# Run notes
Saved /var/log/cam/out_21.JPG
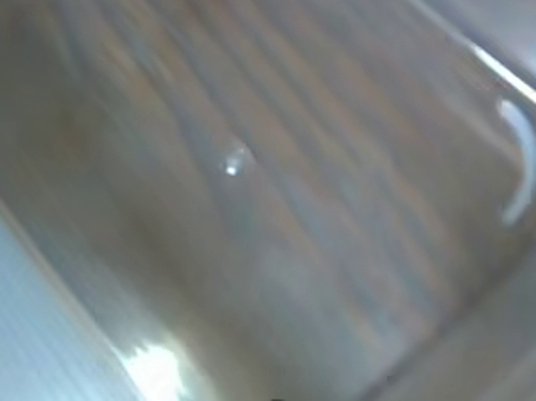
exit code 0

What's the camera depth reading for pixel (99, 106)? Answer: Approx. 8.7 inches
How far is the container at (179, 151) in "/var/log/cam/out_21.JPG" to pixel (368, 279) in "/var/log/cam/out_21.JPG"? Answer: Approx. 3.2 inches
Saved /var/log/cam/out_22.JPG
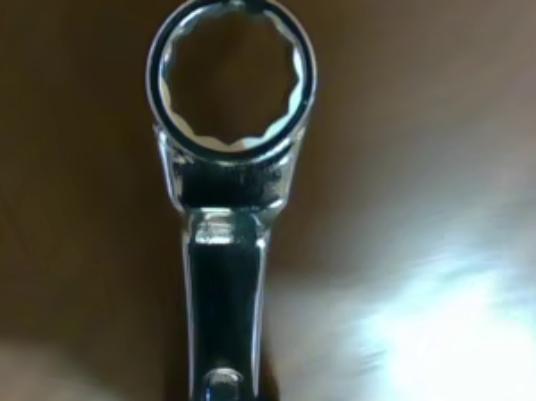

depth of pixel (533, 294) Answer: Approx. 3.5 inches
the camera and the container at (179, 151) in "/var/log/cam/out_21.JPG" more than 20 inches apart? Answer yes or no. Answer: No
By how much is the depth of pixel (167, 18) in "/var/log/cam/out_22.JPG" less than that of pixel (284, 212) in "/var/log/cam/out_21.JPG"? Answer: 5.0 inches
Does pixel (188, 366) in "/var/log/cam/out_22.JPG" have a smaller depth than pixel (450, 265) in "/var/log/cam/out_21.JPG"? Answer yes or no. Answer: Yes
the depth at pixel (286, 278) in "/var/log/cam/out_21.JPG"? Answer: Approx. 7.7 inches
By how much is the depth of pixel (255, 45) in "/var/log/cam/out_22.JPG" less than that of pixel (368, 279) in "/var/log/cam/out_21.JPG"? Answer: 4.6 inches
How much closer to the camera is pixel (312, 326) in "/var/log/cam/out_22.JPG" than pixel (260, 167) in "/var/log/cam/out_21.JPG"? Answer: 4.5 inches
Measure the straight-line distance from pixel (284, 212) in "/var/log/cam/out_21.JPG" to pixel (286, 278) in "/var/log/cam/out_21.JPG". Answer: Approx. 0.9 inches
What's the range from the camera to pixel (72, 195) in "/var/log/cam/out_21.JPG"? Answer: Approx. 8.5 inches
